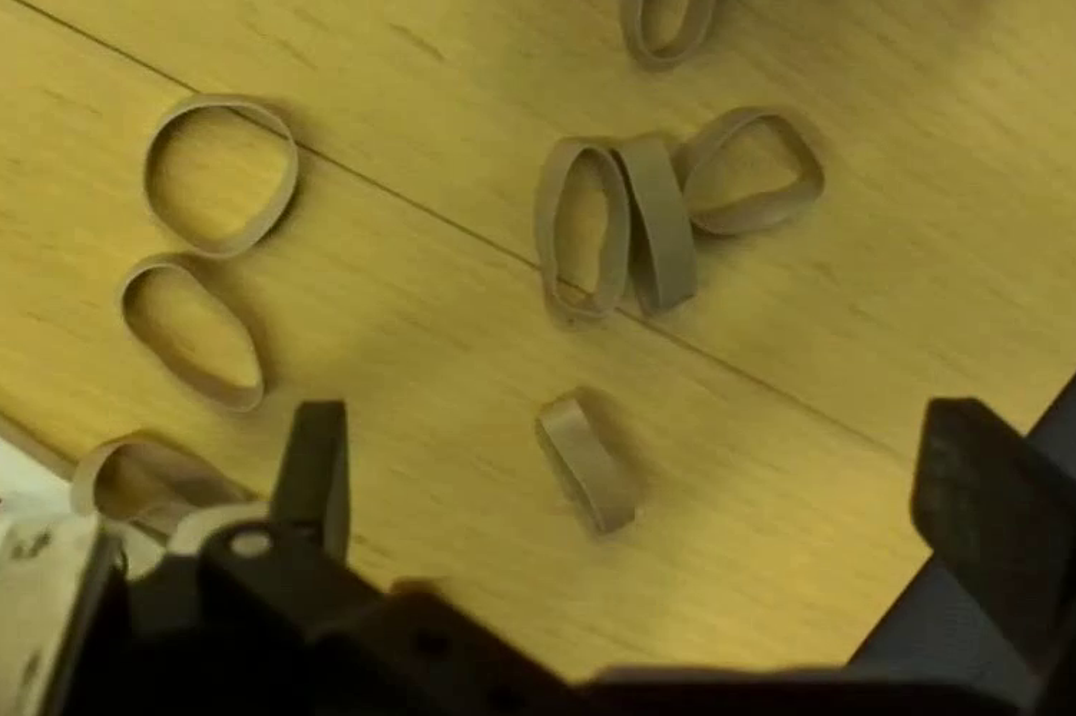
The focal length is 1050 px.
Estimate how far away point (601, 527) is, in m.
0.344
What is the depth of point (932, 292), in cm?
35.2
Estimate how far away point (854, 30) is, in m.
0.308
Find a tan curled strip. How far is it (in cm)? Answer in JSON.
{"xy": [227, 245], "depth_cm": 28.3}
